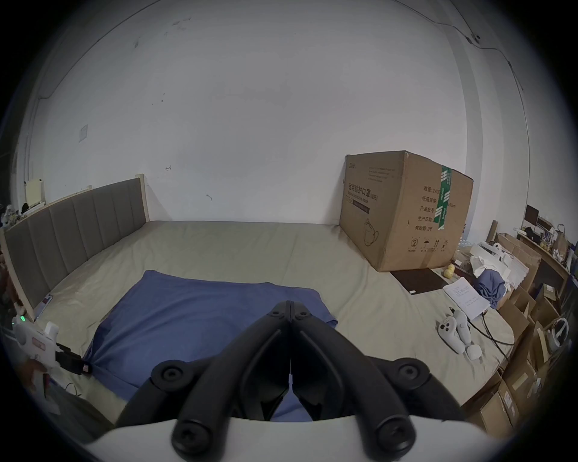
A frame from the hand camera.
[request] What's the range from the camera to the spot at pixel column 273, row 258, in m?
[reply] 0.71 m.
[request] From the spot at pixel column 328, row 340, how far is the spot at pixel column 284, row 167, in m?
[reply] That's roughly 1.10 m.
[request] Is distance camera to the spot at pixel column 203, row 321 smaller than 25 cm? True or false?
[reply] false
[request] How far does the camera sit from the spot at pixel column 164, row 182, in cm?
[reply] 102 cm or so.
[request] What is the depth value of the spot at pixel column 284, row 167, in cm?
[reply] Depth: 106 cm.
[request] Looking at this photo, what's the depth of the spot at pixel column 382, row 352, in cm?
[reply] That's 30 cm.
